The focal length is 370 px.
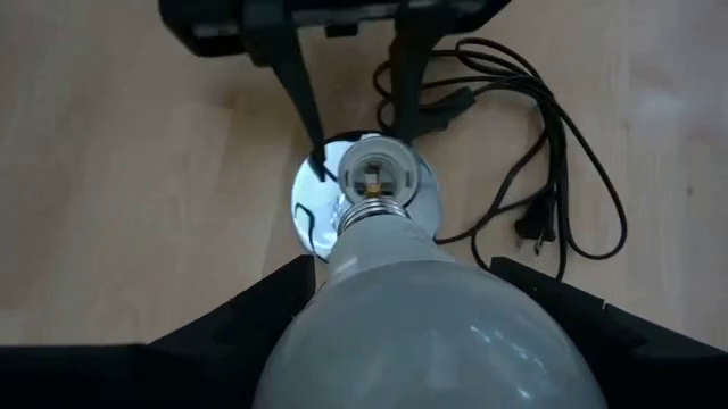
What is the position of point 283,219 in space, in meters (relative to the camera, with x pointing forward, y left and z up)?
(0.250, 0.055, -0.009)

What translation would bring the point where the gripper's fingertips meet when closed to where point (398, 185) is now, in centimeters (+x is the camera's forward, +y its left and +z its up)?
(8.4, -0.7, 2.9)

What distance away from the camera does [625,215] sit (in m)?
0.282

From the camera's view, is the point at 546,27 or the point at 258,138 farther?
the point at 546,27

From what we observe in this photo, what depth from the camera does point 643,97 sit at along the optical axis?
30.7 centimetres

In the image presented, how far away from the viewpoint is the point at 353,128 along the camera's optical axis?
0.880 feet

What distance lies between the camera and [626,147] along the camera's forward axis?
0.966 feet

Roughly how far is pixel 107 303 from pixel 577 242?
0.323 metres

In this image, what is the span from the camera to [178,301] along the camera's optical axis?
0.231 meters

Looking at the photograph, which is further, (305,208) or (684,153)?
(684,153)

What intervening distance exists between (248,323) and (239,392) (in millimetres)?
11

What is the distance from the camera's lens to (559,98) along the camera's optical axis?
29.6 cm

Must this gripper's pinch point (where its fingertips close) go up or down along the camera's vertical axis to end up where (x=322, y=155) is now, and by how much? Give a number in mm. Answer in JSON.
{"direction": "up", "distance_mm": 50}

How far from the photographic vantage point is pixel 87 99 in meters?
0.249

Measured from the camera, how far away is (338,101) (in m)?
0.271

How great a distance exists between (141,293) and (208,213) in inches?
2.51

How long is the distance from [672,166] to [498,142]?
149mm

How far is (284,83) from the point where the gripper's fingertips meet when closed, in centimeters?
12.5

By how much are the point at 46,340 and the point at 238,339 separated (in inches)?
9.32

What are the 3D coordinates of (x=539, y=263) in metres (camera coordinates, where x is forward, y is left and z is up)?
(0.267, -0.127, -0.041)

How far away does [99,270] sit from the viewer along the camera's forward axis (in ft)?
0.750

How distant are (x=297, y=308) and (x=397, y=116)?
0.155 metres

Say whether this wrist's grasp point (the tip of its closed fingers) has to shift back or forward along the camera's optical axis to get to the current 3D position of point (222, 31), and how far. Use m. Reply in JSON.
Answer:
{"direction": "forward", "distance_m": 0.065}

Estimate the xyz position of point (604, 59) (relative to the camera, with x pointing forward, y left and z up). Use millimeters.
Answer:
(310, -203, 125)

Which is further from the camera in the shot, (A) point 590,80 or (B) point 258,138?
(A) point 590,80
